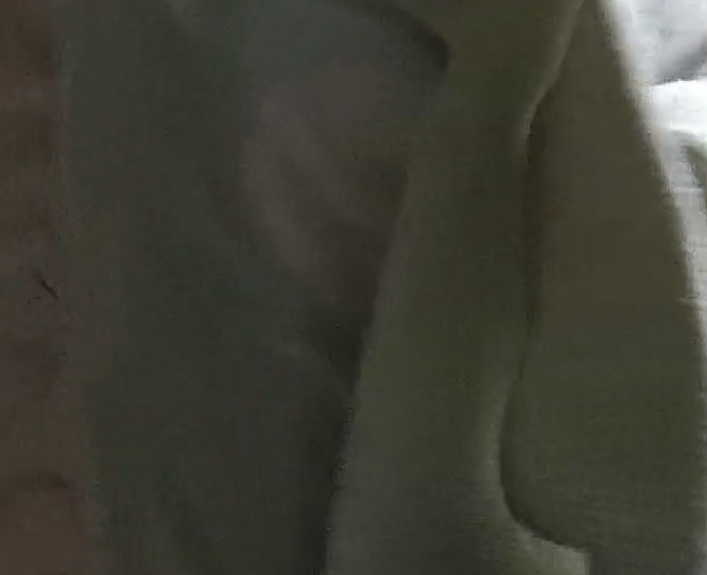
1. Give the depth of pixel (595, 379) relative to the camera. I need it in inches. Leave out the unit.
4.6
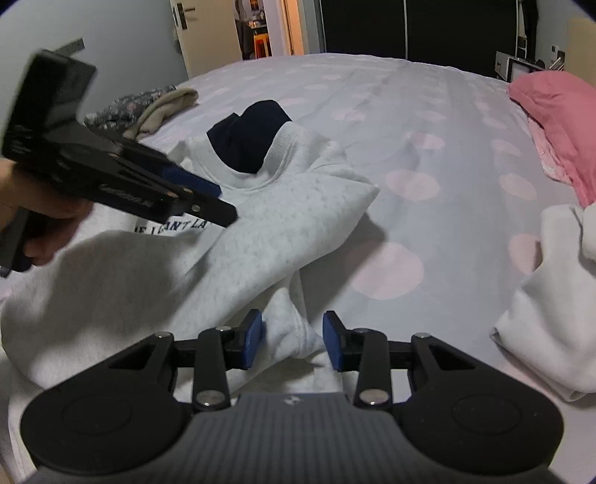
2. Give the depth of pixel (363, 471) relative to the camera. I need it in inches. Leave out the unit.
1.3
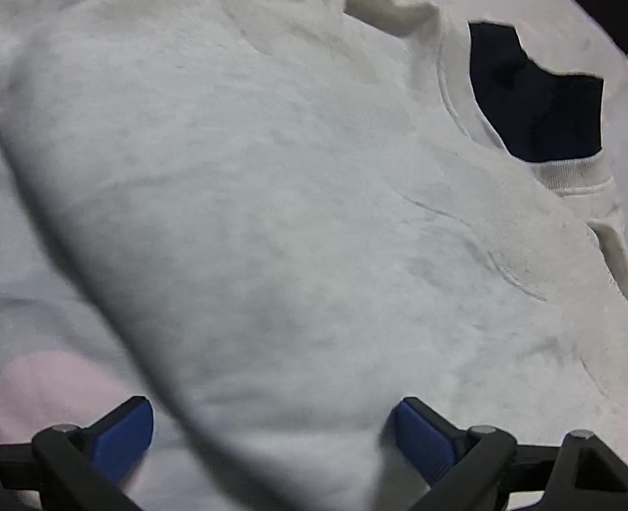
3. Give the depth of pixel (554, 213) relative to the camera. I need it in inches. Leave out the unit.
9.0
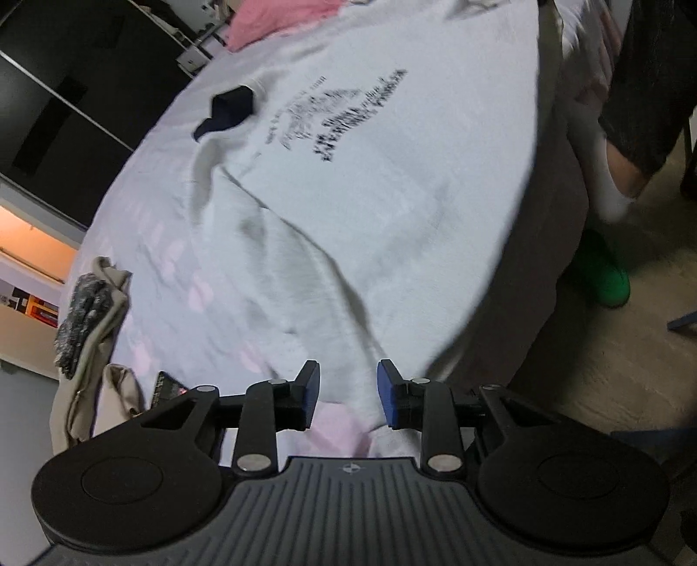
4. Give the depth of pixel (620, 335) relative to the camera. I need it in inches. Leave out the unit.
20.5
